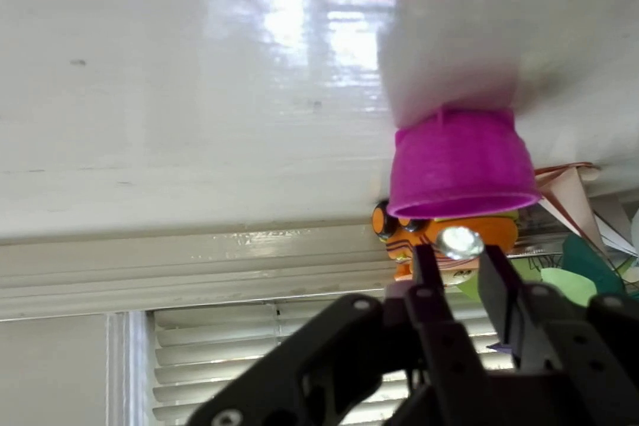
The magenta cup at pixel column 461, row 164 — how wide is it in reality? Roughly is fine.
5 centimetres
